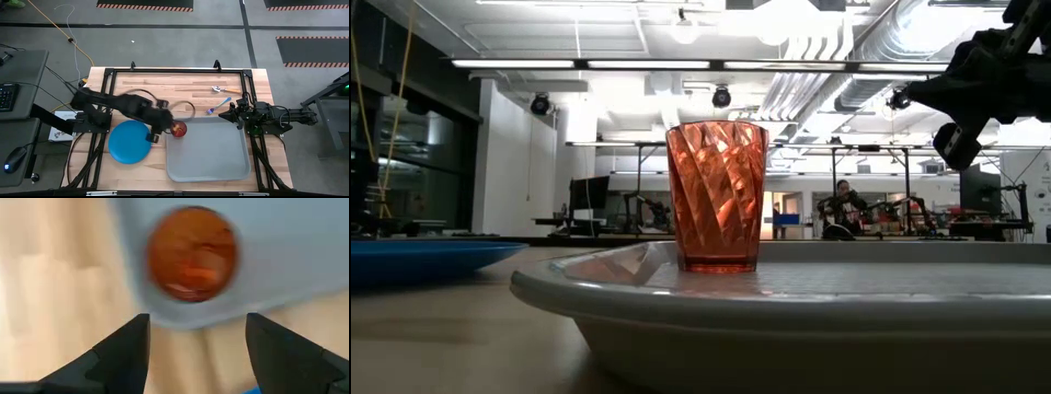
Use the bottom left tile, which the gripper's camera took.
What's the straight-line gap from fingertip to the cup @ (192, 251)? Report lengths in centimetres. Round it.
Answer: 16 centimetres.
